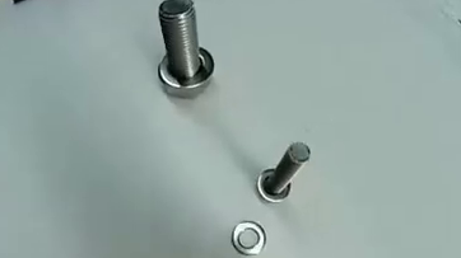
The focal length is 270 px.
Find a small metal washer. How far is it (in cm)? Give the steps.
Pixel: (246, 228)
Endpoints: (232, 238), (265, 238)
Size in pixels = 265 − 232 = 33 px
Actual size ≈ 1.9 cm
Distance = focal length × actual size / size in pixels = 270 × 1.9 / 33 = 15.5 cm
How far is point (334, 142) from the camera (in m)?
0.168
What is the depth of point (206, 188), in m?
0.158
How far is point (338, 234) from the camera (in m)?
0.151
